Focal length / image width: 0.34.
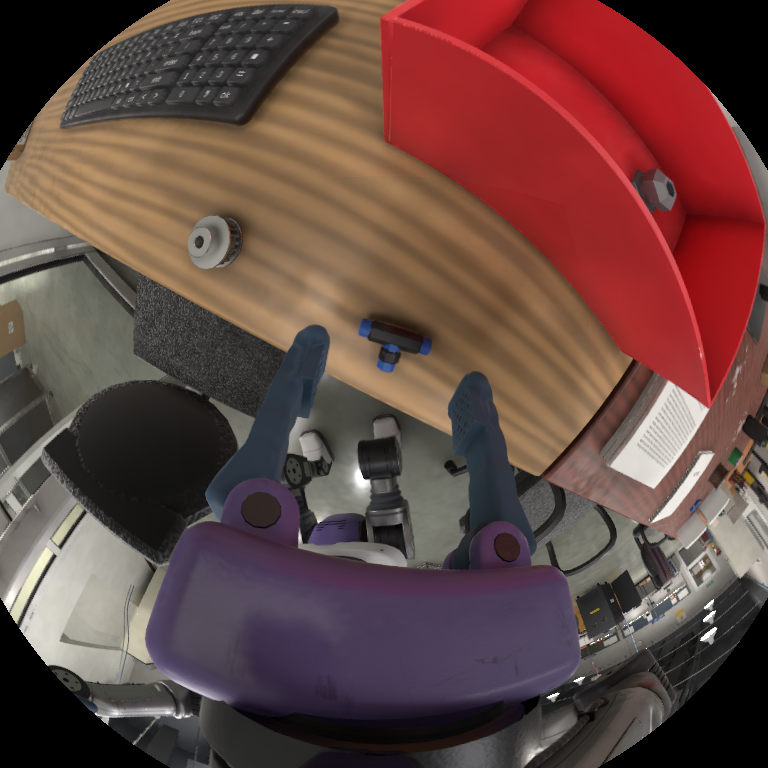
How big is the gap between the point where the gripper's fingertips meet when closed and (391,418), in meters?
0.927

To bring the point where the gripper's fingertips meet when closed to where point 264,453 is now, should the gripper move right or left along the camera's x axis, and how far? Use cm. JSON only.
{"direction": "left", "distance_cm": 3.7}

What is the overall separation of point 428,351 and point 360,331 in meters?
0.046

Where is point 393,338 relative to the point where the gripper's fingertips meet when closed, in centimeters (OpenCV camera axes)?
(0.1, -2.3, 2.9)

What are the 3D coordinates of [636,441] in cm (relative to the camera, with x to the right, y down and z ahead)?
(28.2, 6.4, 19.5)

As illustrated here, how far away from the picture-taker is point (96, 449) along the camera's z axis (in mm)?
251

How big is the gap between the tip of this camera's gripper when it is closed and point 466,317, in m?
0.075

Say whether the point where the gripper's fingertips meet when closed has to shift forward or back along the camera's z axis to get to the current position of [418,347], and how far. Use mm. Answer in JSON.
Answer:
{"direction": "forward", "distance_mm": 32}

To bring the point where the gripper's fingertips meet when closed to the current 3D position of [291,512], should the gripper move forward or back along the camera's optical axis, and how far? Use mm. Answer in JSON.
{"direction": "back", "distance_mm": 83}

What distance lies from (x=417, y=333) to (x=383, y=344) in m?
0.023

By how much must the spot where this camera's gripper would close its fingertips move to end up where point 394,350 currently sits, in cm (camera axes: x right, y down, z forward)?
(0.2, -1.6, 3.4)

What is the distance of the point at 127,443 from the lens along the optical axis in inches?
12.02

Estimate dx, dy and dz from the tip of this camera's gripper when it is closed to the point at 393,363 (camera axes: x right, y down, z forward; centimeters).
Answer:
(0.1, -0.8, 3.7)

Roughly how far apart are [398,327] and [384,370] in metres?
0.030

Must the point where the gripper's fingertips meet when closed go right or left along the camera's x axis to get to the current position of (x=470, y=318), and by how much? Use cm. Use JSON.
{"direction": "right", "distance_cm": 5.5}

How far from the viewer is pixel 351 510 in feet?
4.467

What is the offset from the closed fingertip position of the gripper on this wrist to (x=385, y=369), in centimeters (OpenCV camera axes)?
(-0.4, -0.4, 4.0)

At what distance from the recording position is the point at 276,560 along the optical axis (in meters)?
0.034

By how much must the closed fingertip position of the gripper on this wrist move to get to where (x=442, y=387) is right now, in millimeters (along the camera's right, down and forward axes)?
(39, 8, 59)

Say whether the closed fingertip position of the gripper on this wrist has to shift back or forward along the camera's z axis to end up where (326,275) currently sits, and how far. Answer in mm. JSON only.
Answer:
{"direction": "forward", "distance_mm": 25}
